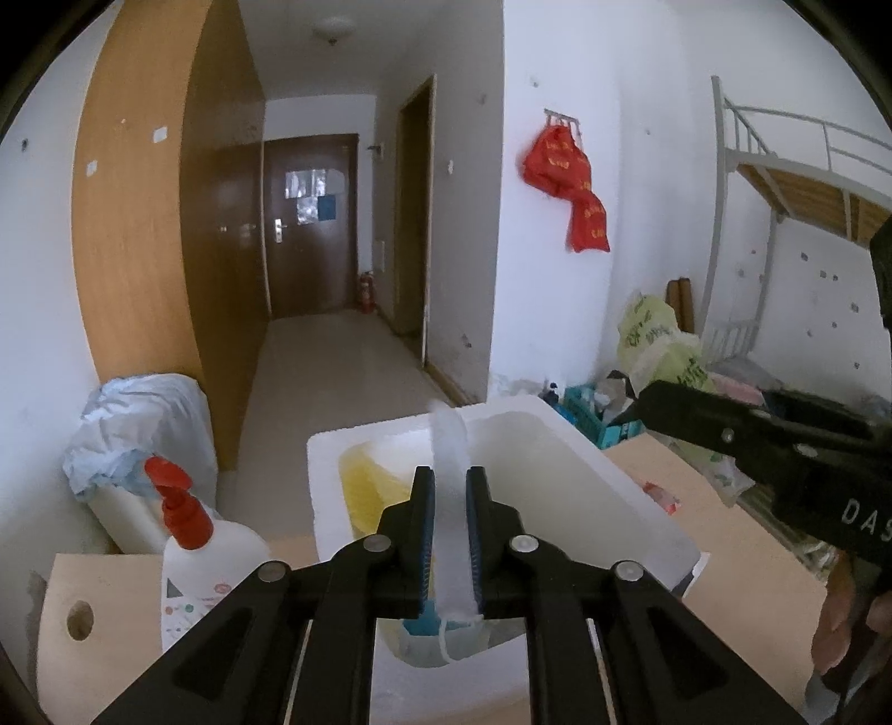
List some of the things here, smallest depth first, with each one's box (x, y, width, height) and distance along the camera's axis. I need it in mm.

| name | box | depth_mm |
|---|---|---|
| green plastic bag | [617, 296, 98, 97] | 111 |
| yellow sponge | [339, 447, 72, 89] | 191 |
| white foam box | [308, 395, 392, 328] | 216 |
| red bag | [523, 124, 87, 128] | 1106 |
| teal plastic basket | [563, 385, 82, 65] | 1557 |
| brown door | [395, 81, 38, 279] | 2207 |
| brown door | [264, 135, 94, 183] | 2912 |
| red fire extinguisher | [359, 272, 16, 42] | 3544 |

